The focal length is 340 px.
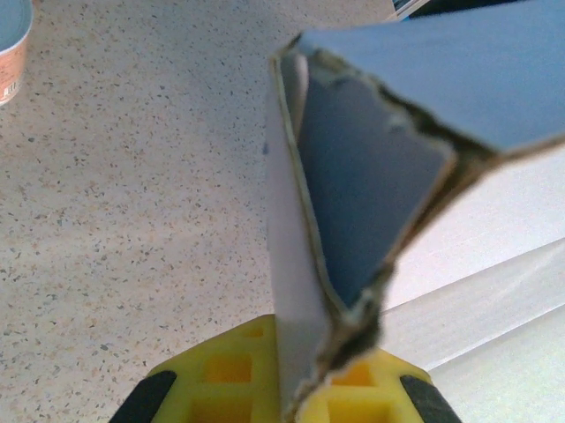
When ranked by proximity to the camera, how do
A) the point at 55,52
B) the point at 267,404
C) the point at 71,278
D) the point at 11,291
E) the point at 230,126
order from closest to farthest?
the point at 267,404, the point at 11,291, the point at 71,278, the point at 55,52, the point at 230,126

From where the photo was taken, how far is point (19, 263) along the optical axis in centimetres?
20.3

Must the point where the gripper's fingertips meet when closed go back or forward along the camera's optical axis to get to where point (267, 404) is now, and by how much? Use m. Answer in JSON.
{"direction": "back", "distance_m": 0.039}

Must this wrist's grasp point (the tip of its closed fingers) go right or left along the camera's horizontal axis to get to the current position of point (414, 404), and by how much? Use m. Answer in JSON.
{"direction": "right", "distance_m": 0.020}

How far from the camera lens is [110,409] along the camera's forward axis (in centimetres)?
21.5

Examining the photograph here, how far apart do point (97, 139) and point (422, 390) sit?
261mm

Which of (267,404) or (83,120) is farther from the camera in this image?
(83,120)

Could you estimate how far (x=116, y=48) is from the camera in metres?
0.273

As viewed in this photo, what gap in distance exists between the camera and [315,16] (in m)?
0.467

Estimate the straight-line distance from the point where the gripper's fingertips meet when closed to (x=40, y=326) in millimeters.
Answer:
185

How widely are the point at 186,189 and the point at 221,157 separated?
4.9 cm

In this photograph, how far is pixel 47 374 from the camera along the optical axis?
0.654ft

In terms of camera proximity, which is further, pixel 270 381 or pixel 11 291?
pixel 11 291

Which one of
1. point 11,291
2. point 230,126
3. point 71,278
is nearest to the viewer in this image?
point 11,291

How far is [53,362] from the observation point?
7.97 inches

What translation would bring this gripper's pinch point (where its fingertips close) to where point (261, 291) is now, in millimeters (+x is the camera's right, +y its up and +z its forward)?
(-20, -38, 216)

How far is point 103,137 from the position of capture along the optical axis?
0.825 ft

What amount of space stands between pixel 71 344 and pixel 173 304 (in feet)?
0.223

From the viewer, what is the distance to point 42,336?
0.202 meters

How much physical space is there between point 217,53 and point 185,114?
0.279ft

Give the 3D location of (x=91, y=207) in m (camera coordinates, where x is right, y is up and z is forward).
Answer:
(-0.132, 0.002, 0.235)

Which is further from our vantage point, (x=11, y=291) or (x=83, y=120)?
(x=83, y=120)

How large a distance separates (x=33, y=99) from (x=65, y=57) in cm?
4.2

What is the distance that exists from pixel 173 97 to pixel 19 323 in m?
0.200

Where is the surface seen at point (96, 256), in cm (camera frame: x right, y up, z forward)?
(-12.5, -3.0, 23.1)

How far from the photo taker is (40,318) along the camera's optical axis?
0.203 m

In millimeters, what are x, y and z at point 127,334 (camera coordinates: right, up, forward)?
(-105, -84, 231)
